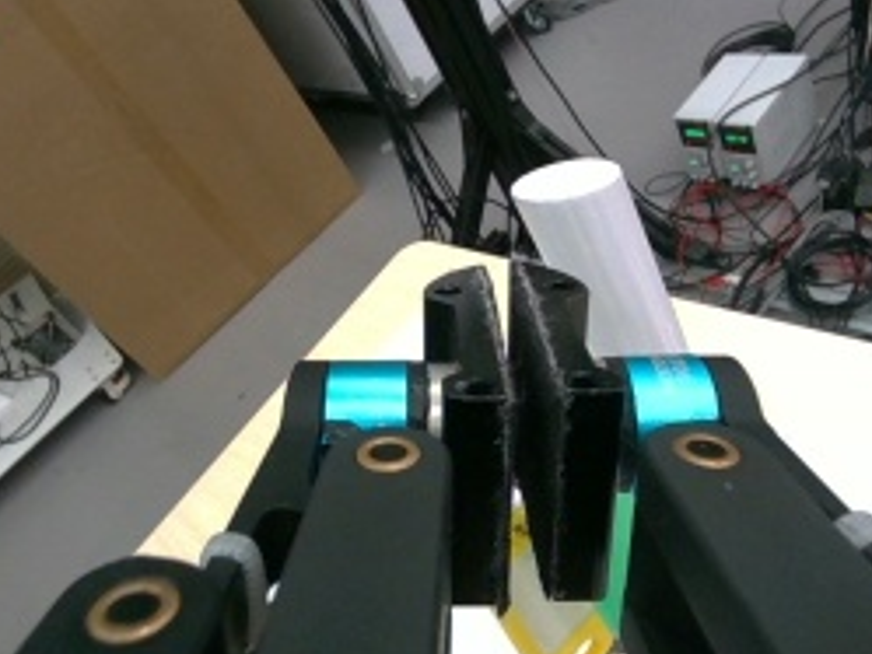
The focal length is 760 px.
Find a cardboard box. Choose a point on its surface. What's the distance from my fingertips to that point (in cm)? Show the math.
Where the fingertips would meet: pixel (480, 347), depth: about 11.2 cm
Cardboard box: pixel (92, 103), depth: about 155.8 cm
Ahead = object depth - fingertip depth = 155.8 - 11.2 = 144.6 cm
Right of the fingertips: about -68.1 cm
Down from the fingertips: about -41.8 cm
Total distance = sqrt(ahead^2 + right^2 + down^2) = sqrt(144.6^2 + (-68.1)^2 + (-41.8)^2) = 165.2 cm
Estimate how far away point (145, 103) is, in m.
1.623
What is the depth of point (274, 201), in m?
1.881
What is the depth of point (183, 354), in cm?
184.6
